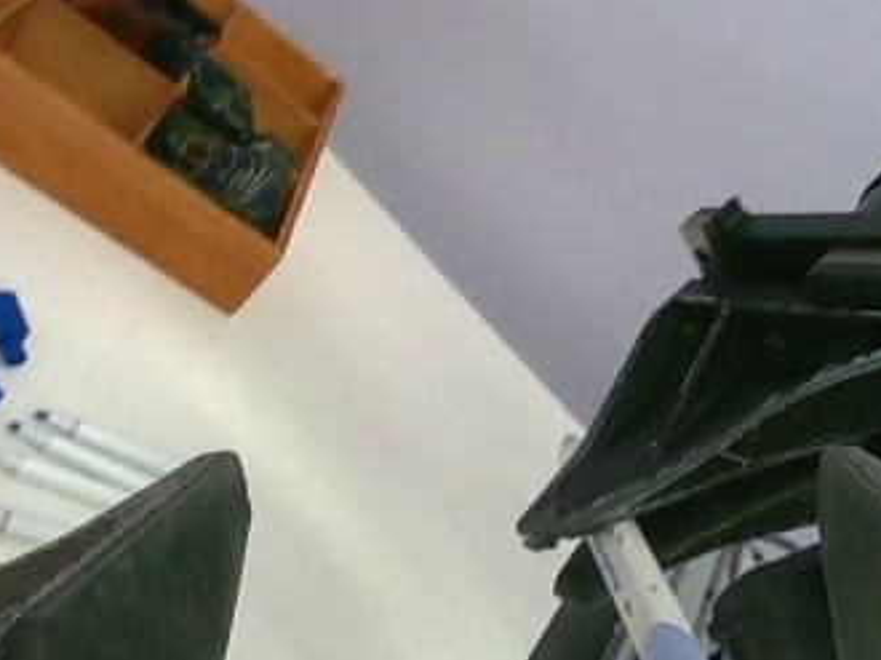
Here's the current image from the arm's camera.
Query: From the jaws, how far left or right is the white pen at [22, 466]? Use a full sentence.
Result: The side-to-side move that centers the gripper on the white pen at [22, 466] is 20 cm to the left.
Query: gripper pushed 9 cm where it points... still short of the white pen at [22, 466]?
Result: yes
